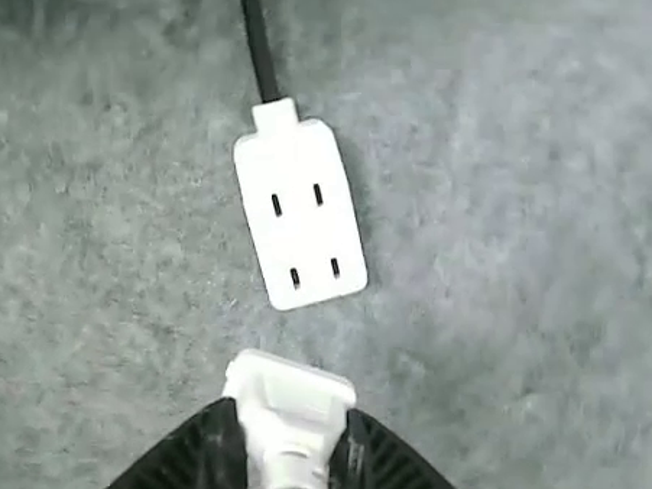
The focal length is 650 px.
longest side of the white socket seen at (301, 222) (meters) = 0.06
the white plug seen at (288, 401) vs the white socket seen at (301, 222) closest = white plug
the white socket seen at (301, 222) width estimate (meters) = 0.03
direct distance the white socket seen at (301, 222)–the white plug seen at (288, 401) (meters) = 0.07
